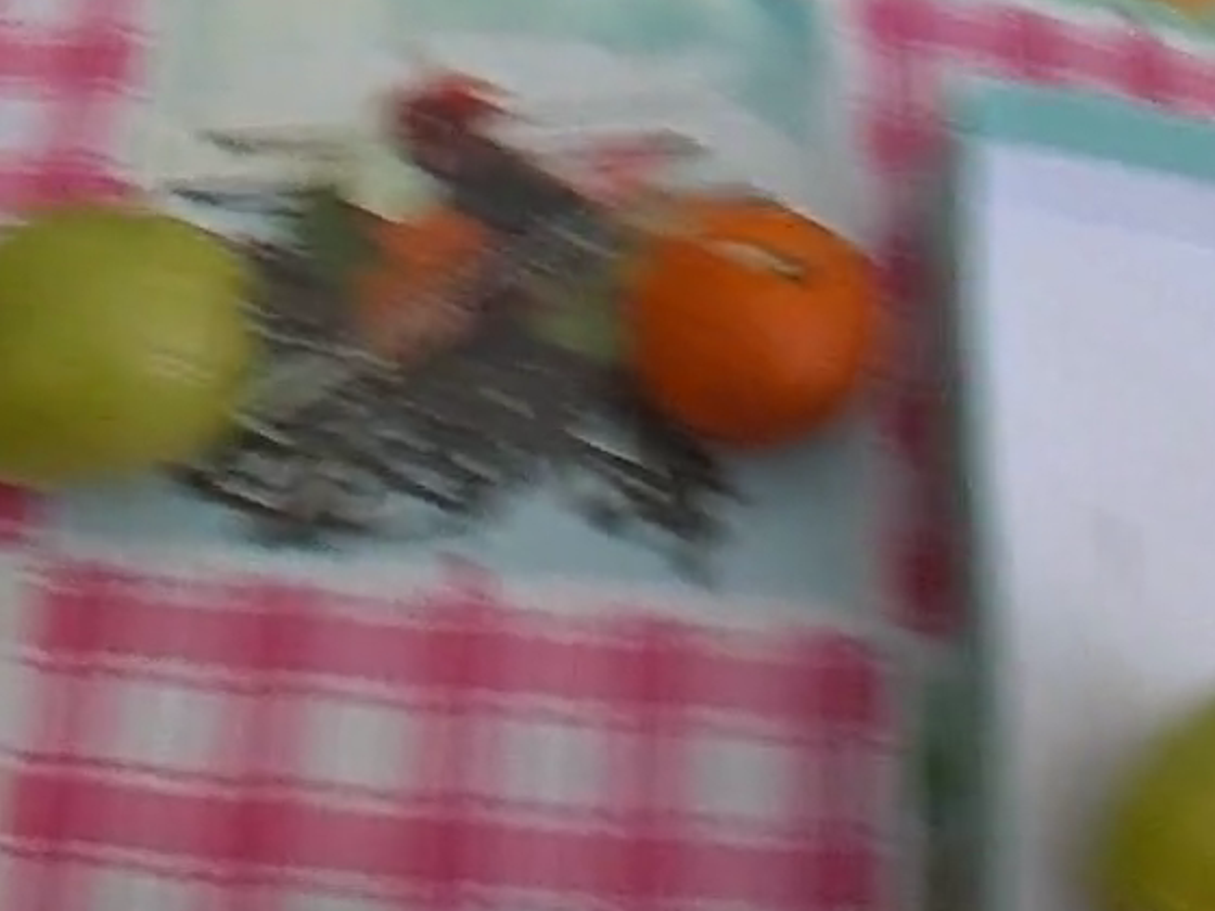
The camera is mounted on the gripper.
Q1. If x runs from the photo's left edge rightward, is the green fruit at [77, 345]'s x minus the orange at [749, 317]'s x positive?
A1. no

Q2. As a shutter curtain closes across the frame starting from the right, which is hidden last, the orange at [749, 317] or the green fruit at [77, 345]?
A2. the green fruit

